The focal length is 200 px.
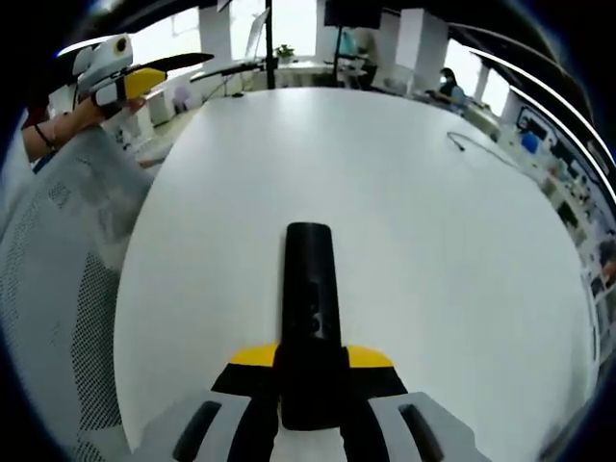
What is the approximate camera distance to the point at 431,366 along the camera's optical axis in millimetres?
112

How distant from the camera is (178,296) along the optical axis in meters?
0.14

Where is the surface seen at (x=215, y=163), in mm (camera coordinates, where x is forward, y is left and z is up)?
(244, 130, 119)

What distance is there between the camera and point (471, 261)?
166mm

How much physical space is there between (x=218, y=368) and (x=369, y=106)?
0.62 m

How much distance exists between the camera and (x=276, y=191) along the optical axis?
208 mm

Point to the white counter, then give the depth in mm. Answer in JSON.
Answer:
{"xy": [433, 221], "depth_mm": 194}

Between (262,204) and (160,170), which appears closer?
(262,204)

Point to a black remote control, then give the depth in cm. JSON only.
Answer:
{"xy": [310, 308], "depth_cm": 11.6}

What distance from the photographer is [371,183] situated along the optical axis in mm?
224

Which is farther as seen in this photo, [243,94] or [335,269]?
[243,94]

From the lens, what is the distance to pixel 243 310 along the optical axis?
0.445 feet

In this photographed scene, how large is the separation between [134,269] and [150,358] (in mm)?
91

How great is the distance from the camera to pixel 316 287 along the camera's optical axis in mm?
123

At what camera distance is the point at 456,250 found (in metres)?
0.17

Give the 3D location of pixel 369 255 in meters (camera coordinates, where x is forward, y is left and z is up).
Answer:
(0.166, -0.050, -0.006)

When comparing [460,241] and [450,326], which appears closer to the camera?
[450,326]

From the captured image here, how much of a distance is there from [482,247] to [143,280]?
36.1 cm

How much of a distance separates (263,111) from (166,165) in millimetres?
250
